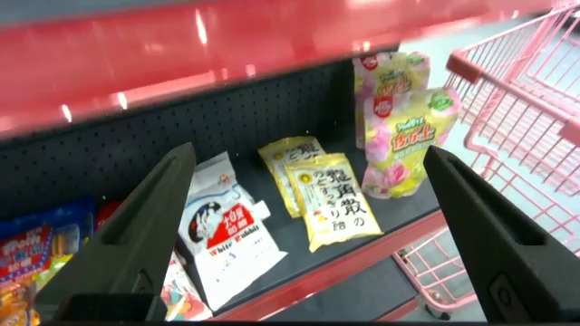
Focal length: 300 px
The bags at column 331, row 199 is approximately 12 cm in width.
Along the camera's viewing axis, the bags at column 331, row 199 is 54 cm out.
